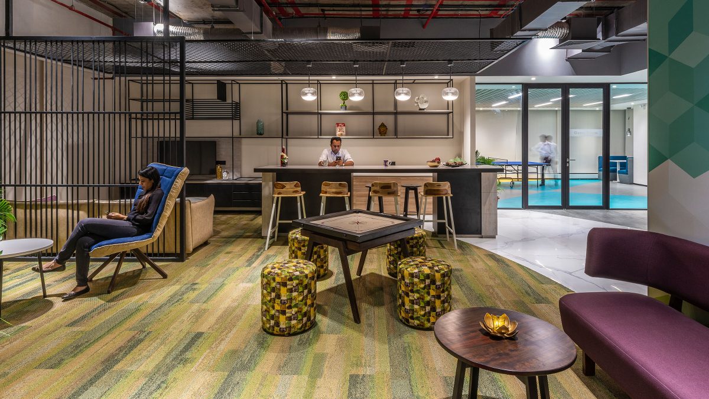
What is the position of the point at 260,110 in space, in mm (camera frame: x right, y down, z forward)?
(-2083, -1984, 9094)

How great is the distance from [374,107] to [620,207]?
6044 millimetres

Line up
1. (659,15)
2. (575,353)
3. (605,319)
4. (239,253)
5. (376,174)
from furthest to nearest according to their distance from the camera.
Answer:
(376,174) → (239,253) → (659,15) → (605,319) → (575,353)

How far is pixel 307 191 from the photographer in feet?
20.6

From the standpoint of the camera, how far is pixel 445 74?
26.4ft

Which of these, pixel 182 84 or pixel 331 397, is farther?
pixel 182 84

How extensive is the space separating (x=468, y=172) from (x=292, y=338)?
4.11 m

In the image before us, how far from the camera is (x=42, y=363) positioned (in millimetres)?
2461

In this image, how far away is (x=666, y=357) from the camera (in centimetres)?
168

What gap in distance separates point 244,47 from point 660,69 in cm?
534

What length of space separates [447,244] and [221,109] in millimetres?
5792

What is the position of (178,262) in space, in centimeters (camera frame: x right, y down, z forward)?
(-208, 74, 482)

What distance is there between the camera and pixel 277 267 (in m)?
2.92

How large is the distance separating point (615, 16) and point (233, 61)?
600 cm

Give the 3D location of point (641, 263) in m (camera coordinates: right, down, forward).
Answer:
(1.75, 0.39, 2.48)

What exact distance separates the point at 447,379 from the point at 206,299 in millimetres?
2235

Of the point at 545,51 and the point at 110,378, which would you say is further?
the point at 545,51

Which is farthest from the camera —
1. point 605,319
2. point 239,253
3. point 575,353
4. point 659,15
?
point 239,253

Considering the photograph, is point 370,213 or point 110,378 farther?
point 370,213

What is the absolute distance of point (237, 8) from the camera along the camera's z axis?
475 cm

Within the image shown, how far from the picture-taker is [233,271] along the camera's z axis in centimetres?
446

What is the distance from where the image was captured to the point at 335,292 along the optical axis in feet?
12.3

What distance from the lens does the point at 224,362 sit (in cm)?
248
